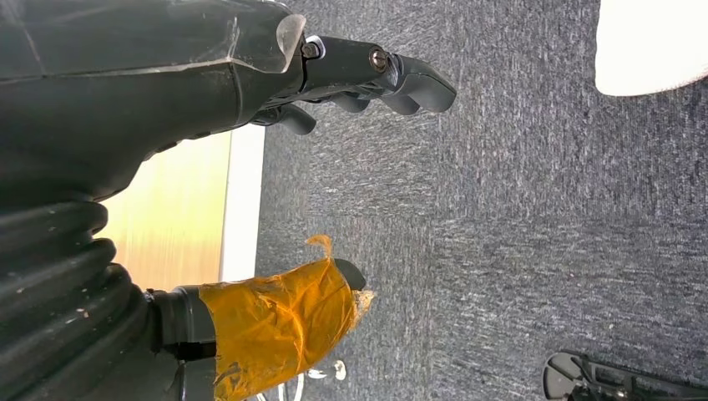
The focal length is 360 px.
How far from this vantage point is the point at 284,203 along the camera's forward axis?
1.23m

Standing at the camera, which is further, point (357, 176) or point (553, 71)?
point (357, 176)

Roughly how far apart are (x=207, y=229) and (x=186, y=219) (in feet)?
0.26

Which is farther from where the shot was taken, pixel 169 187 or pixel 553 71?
pixel 169 187

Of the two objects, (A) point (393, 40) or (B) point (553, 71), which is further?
(A) point (393, 40)

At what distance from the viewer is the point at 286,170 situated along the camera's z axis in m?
1.23

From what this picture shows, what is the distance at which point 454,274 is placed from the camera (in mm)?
686

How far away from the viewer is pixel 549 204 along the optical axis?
22.04 inches

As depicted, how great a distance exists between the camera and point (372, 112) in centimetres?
90.1

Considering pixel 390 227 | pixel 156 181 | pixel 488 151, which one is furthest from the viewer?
pixel 156 181

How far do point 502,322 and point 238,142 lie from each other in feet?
3.55

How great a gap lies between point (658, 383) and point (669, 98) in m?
0.35

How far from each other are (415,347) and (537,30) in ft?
2.08

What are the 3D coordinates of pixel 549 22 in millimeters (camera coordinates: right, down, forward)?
(316, -295, 581)

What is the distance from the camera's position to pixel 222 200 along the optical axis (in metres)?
1.29

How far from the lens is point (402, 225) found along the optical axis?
2.625ft

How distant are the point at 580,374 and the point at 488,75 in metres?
0.51

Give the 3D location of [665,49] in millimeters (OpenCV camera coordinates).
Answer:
(281, -141, 325)

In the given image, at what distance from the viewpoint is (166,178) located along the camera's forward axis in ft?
3.87

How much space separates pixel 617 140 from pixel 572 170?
68 millimetres

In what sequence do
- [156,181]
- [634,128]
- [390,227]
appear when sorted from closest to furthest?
1. [634,128]
2. [390,227]
3. [156,181]

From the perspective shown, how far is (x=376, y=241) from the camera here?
861 mm

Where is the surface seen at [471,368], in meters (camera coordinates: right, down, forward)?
(0.207, 0.297, 0.645)
